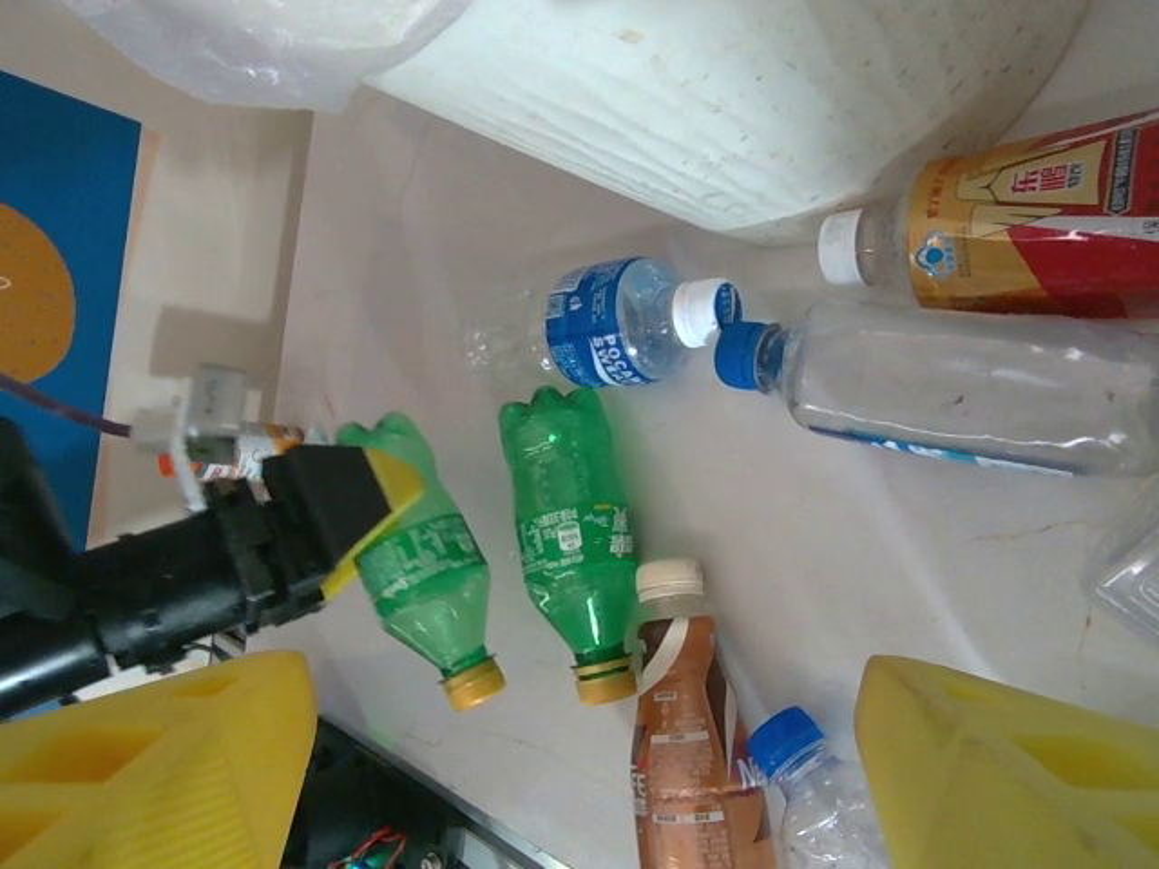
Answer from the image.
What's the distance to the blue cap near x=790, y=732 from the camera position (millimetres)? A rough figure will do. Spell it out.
two hundred ninety millimetres
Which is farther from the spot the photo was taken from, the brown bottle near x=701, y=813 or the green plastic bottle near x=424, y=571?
the green plastic bottle
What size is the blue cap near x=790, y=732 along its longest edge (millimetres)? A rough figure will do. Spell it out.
twenty-nine millimetres
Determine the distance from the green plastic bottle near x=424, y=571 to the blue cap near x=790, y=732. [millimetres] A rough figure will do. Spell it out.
one hundred eighty millimetres
